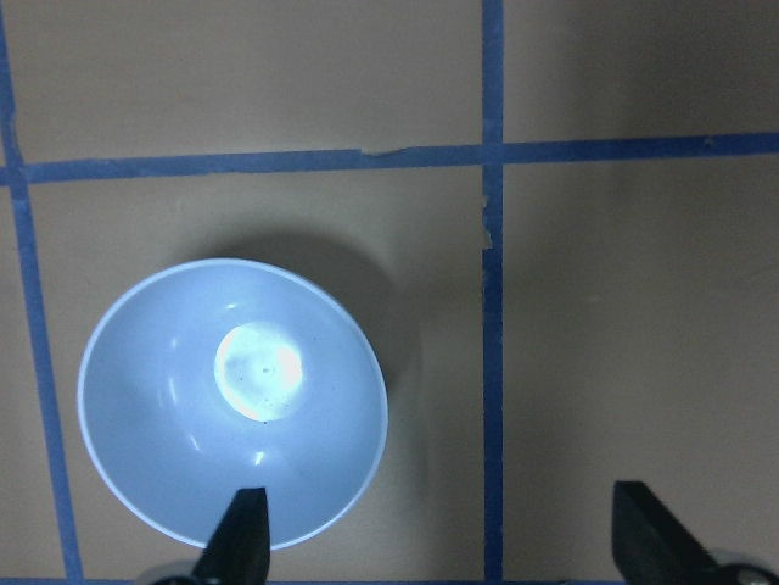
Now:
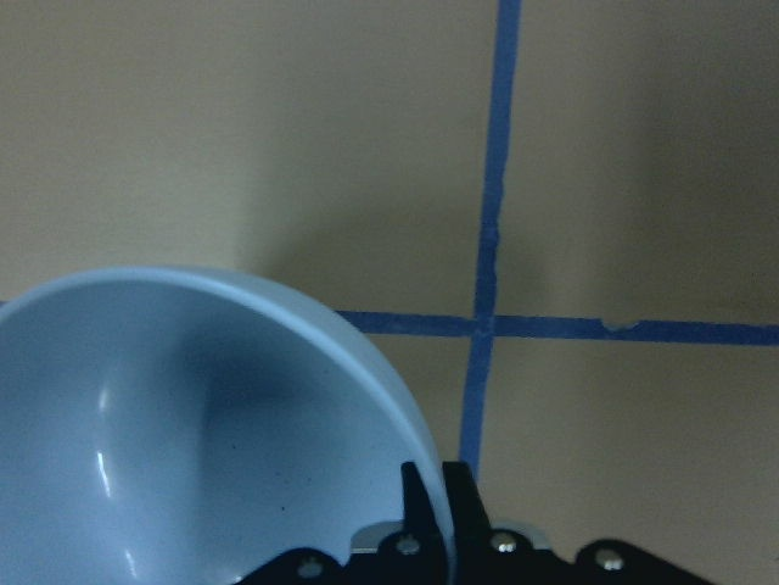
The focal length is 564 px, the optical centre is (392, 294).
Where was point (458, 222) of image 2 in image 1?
out of view
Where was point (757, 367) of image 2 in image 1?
out of view
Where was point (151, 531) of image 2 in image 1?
out of view
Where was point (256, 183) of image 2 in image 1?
out of view
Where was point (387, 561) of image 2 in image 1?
on the gripper
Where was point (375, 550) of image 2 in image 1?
on the gripper
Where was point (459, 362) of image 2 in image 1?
out of view
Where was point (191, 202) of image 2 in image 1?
out of view
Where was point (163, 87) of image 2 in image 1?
out of view
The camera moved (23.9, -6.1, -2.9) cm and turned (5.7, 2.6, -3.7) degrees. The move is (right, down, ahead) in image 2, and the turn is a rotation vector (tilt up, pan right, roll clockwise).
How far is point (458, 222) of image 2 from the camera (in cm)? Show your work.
Match in image 1: out of view, so can't triangulate
Depth by eye ≈ 24.9 cm
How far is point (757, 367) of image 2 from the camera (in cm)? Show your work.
Match in image 1: out of view, so can't triangulate
Depth by eye ≈ 25.9 cm
